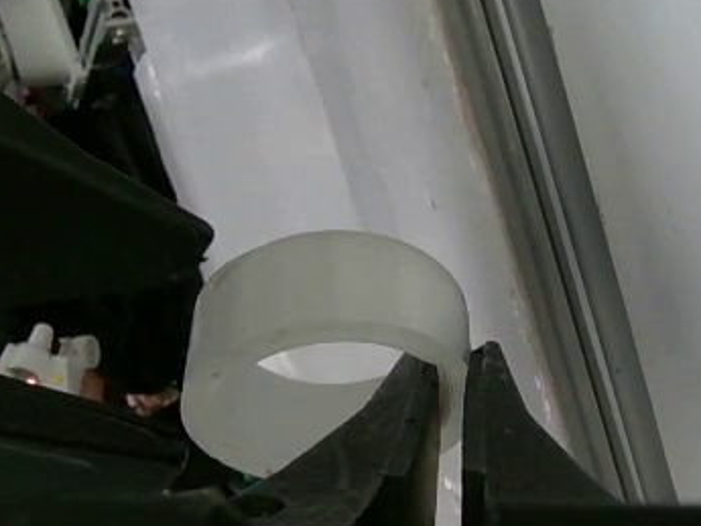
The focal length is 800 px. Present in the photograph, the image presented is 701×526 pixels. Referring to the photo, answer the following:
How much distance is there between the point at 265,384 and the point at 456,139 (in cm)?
18.7

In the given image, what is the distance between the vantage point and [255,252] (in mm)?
142

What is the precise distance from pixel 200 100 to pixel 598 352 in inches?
18.39

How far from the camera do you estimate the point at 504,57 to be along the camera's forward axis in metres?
0.287

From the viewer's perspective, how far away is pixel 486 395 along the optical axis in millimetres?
111

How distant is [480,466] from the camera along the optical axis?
86 millimetres

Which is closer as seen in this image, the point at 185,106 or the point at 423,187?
the point at 423,187

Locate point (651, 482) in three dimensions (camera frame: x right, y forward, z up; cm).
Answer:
(11.3, 28.7, -8.3)

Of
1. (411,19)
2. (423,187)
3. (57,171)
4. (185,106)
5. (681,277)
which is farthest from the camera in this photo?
(185,106)

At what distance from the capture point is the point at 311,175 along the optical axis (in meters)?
0.498

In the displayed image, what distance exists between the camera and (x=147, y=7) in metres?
0.727

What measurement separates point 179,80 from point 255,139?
16.4 centimetres

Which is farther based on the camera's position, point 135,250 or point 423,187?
point 423,187

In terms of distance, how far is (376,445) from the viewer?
0.095 meters

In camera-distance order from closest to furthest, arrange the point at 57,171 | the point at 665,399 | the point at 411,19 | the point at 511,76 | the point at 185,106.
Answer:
the point at 57,171
the point at 665,399
the point at 511,76
the point at 411,19
the point at 185,106

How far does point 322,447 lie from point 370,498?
0.017 m

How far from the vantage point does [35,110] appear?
42.74 inches

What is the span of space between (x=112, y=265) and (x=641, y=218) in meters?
0.164

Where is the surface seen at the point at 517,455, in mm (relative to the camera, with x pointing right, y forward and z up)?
(19, 89, -22)

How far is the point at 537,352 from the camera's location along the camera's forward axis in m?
0.321

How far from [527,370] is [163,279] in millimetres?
205

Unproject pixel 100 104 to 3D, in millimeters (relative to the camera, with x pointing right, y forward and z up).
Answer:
(-303, 1046, 196)

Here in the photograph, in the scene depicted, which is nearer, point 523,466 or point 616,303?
point 523,466
